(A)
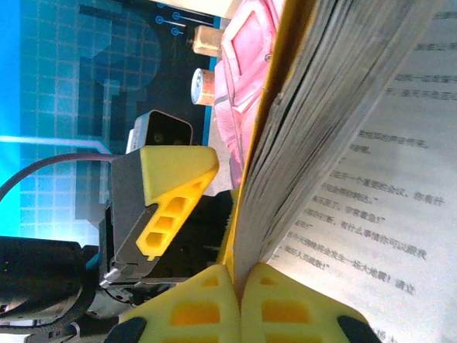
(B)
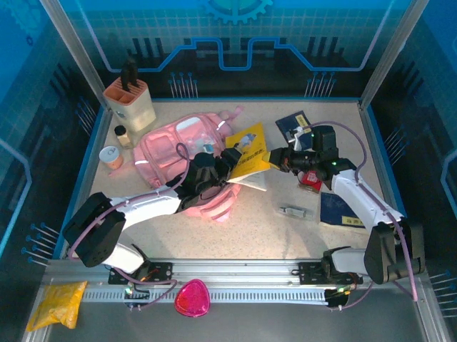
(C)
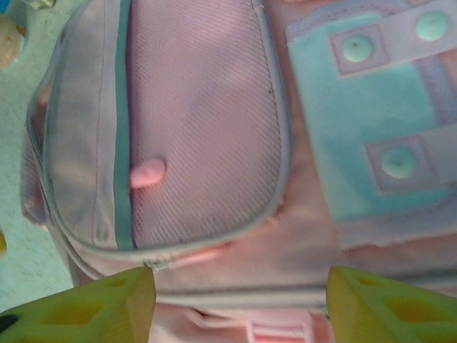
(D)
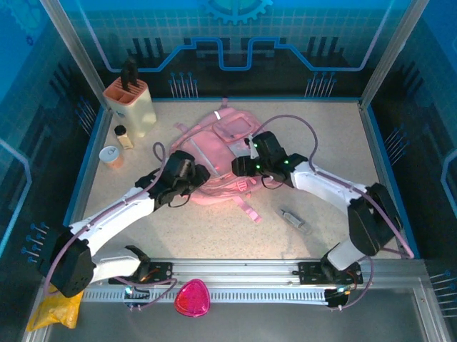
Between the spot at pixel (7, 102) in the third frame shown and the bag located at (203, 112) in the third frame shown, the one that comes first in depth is the bag located at (203, 112) in the third frame shown.
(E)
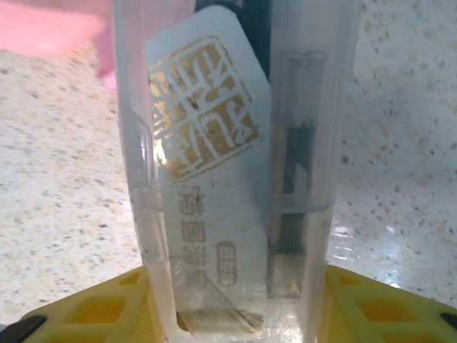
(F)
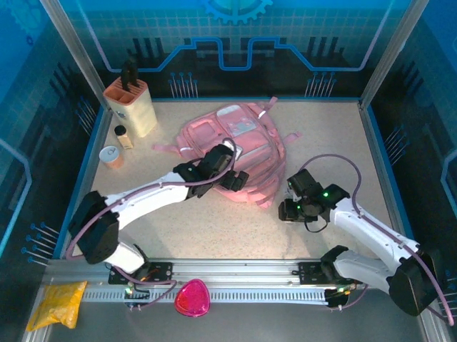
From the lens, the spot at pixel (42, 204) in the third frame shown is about twenty-four centimetres away.
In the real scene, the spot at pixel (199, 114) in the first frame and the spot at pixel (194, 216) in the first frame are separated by sixty-one centimetres, point to point.
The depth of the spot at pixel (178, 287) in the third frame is sixteen centimetres.
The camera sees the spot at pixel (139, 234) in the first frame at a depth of fifteen centimetres.
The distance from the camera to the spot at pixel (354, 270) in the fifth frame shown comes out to sixteen centimetres.
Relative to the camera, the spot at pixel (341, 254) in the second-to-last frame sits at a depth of sixteen centimetres.
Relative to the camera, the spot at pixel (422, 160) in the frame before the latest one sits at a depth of fourteen centimetres.
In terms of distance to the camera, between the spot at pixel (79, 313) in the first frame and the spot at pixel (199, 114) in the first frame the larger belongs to the spot at pixel (199, 114) in the first frame.
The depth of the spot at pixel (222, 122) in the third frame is sixteen centimetres.
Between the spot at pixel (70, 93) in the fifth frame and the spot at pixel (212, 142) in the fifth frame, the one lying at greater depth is the spot at pixel (70, 93) in the fifth frame.
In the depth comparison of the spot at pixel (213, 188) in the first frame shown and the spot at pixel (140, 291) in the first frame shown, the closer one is the spot at pixel (140, 291) in the first frame shown.
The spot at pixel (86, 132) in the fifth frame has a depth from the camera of eighteen centimetres.
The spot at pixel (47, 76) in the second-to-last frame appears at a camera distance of eighteen centimetres.
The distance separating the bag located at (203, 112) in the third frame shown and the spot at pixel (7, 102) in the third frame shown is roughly thirty-nine centimetres.
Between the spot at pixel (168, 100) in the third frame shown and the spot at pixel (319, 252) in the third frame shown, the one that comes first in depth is the spot at pixel (319, 252) in the third frame shown.
